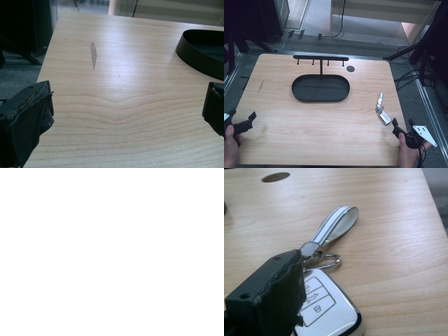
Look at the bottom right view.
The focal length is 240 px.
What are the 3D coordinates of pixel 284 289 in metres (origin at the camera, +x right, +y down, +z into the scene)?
(-0.016, 0.012, 0.082)

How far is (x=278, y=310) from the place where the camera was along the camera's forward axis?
0.256ft

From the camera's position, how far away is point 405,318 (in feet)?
0.491

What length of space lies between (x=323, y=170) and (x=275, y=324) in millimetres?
390

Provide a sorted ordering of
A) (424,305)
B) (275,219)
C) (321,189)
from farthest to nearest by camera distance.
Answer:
(321,189) → (275,219) → (424,305)

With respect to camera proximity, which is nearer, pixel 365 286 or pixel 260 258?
pixel 365 286

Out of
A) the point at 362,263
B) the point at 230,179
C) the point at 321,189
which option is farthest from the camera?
the point at 230,179

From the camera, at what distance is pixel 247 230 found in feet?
0.962

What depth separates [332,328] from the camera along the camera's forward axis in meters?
0.139

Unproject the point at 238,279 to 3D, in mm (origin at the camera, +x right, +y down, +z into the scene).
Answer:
(-81, 24, 222)

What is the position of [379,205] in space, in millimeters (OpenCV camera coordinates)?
(52, -56, 284)

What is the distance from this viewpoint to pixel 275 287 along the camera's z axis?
7.7 centimetres

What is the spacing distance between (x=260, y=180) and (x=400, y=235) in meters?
0.308

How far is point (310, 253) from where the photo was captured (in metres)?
0.207

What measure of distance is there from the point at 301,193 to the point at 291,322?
0.297 metres

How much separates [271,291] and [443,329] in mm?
109

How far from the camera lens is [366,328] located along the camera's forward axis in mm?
151

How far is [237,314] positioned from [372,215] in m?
0.217

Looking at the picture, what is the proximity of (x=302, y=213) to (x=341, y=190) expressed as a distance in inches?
2.79

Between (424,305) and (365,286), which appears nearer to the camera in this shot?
(424,305)

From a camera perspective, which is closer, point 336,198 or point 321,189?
point 336,198

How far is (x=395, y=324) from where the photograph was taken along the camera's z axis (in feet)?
0.488

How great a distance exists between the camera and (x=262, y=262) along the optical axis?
23.5 centimetres
